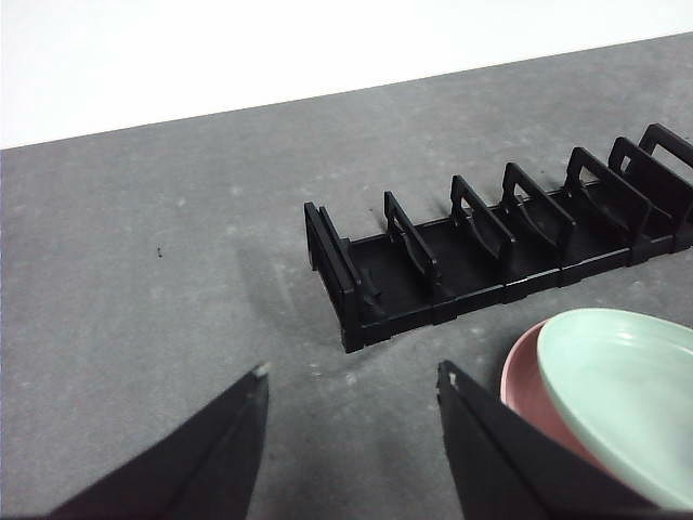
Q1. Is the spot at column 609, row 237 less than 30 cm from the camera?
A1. no

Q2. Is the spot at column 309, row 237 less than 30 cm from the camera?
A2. no

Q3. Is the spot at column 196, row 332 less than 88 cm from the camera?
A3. yes

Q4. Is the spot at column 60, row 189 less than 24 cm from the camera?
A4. no

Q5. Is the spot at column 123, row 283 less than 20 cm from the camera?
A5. no

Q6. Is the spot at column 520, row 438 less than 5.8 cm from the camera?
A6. no

